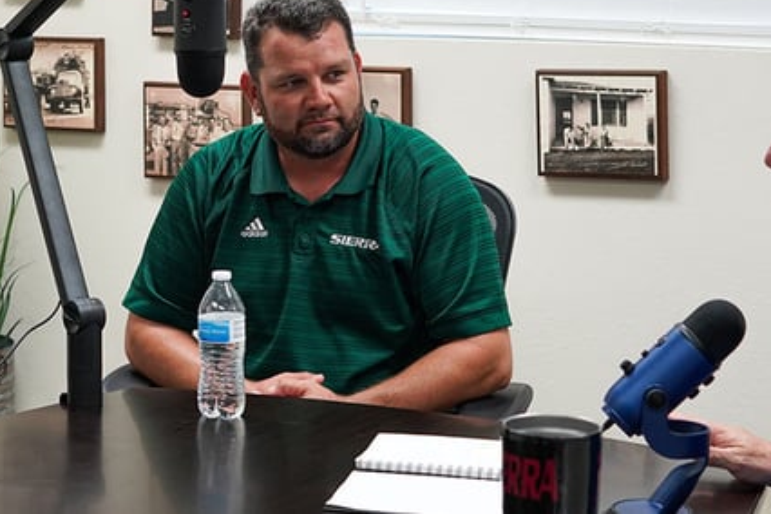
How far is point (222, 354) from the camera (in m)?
2.494
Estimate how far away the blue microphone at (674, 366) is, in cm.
172.0
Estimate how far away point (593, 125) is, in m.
3.896
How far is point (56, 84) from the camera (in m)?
4.449
